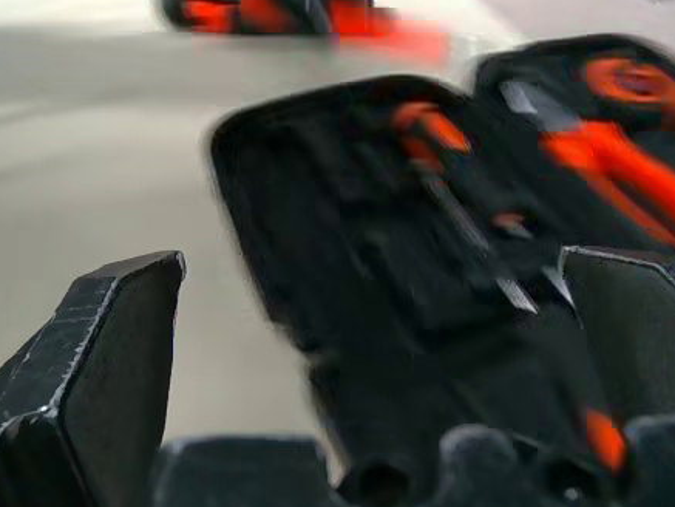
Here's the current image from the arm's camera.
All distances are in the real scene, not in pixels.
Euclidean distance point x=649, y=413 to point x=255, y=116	24.1 centimetres
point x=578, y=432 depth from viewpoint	20.9 centimetres
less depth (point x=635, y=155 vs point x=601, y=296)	Point x=601, y=296
